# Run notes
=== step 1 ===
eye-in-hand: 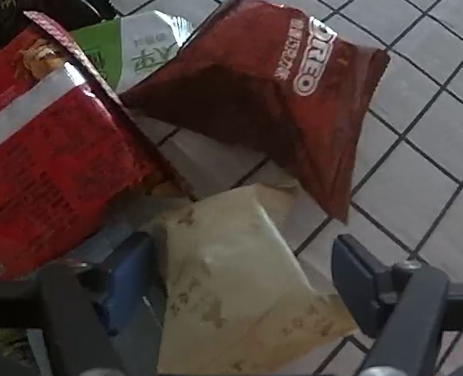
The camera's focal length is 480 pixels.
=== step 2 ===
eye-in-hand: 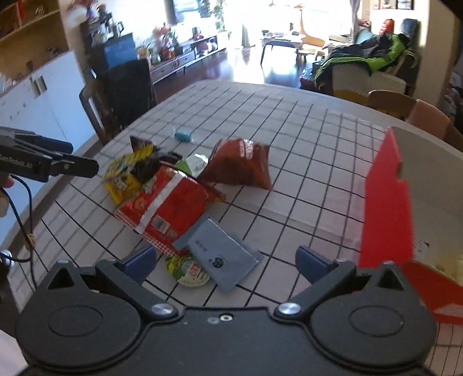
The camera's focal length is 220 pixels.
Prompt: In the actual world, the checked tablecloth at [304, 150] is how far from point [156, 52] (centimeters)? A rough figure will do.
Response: approximately 301 centimetres

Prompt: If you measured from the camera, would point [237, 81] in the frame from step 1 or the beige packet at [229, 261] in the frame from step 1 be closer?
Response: the beige packet at [229, 261] in the frame from step 1

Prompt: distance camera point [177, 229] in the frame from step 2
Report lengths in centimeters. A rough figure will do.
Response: approximately 24 centimetres

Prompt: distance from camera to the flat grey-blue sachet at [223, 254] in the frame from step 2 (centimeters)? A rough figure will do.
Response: approximately 22 centimetres

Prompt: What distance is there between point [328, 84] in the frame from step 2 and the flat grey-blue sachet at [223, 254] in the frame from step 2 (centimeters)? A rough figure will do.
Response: approximately 194 centimetres

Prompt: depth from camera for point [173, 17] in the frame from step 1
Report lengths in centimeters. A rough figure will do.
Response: approximately 23 centimetres

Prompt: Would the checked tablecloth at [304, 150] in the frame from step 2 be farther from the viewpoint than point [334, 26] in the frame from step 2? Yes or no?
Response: no

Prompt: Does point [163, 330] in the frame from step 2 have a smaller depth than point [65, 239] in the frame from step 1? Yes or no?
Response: yes

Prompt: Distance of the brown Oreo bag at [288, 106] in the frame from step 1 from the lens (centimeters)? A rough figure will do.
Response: approximately 17 centimetres

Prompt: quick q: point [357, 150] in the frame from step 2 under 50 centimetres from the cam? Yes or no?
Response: yes

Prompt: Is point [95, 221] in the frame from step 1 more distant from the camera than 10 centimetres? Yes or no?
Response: yes

